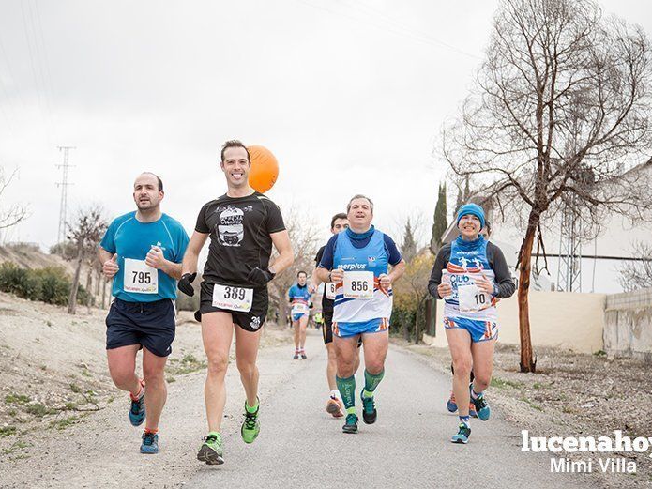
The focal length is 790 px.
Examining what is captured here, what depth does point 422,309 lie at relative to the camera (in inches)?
1995

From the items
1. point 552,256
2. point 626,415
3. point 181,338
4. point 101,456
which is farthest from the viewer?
point 552,256

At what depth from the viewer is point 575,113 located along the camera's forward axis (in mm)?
16519

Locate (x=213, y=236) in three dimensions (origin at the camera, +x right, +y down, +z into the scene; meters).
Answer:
(-0.90, -0.06, 6.29)

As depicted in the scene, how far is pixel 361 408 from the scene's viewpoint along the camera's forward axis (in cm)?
1011

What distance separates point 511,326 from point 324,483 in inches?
1188

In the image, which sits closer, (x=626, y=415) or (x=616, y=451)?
(x=616, y=451)

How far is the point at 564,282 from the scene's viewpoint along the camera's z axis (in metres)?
38.6

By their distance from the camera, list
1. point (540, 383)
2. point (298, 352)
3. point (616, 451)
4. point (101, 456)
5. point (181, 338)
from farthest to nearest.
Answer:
point (181, 338) > point (298, 352) > point (540, 383) > point (616, 451) > point (101, 456)

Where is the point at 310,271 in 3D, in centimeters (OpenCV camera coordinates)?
(-111, 190, 5482)

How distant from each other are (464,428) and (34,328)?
1086cm

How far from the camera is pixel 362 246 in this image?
796cm

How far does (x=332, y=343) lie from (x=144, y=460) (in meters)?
3.78

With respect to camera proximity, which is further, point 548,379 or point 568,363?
point 568,363

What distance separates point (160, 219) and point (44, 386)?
20.5ft

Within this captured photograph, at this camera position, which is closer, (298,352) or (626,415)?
(626,415)

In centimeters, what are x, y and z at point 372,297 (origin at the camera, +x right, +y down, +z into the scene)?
(47, 53, 786)

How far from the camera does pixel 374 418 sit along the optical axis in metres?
8.07

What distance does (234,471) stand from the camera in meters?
5.71

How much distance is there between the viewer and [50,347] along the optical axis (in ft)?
47.7

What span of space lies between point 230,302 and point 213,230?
0.61m

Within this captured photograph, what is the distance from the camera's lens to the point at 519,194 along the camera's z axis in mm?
17224

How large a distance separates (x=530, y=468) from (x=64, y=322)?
15.1 meters
